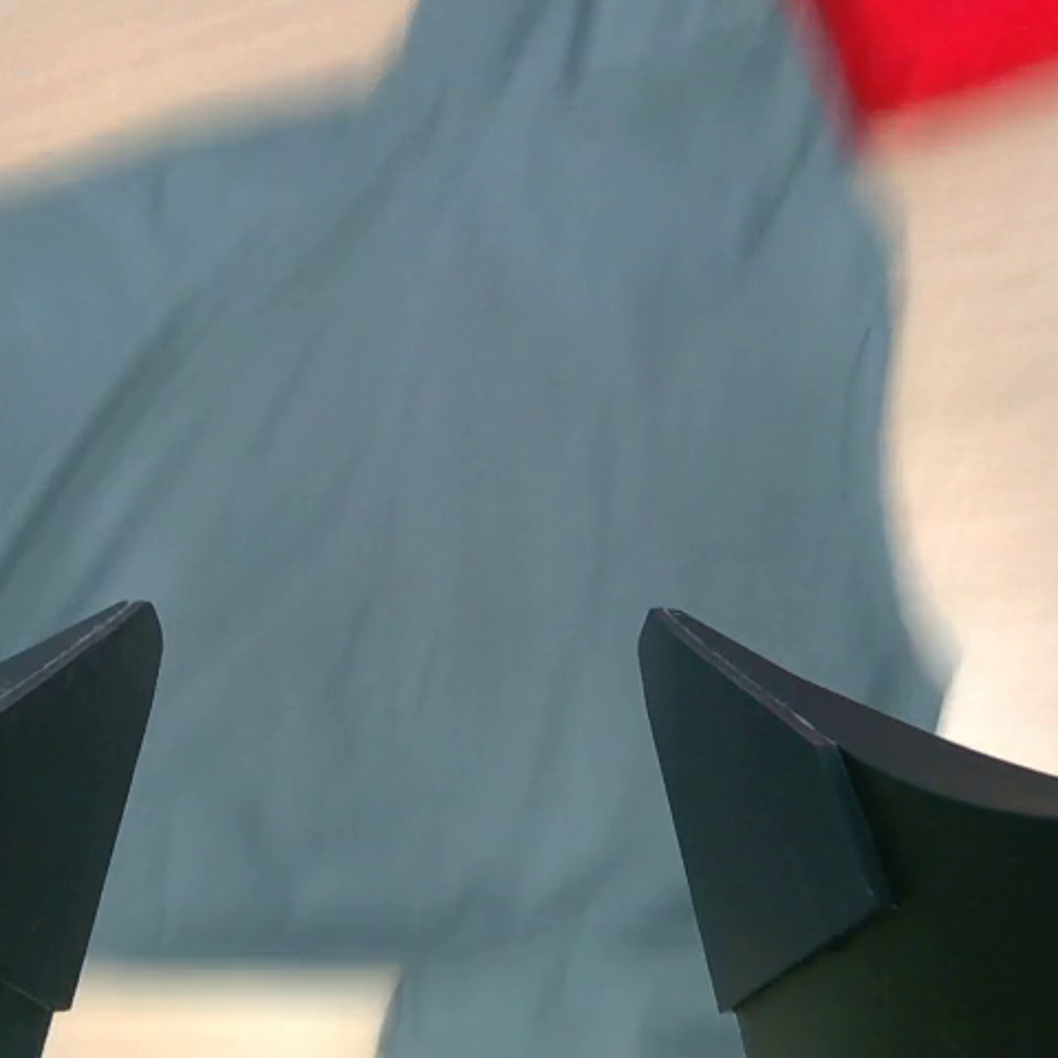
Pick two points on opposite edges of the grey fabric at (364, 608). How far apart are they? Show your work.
True size ≈ 38.9 cm
Edge pixels: (364, 106), (364, 957)
Size in the image = 957 − 106 = 851 px
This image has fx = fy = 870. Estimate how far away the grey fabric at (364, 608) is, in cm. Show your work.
Distance from the camera = focal length × true size / size in the image = 870 × 38.9 / 851 = 39.8 cm
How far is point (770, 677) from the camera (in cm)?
11.0
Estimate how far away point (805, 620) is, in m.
0.337
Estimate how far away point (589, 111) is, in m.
0.387
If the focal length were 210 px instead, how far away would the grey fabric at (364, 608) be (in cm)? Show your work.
Distance from the camera = focal length × true size / size in the image = 210 × 38.9 / 851 = 9.6 cm
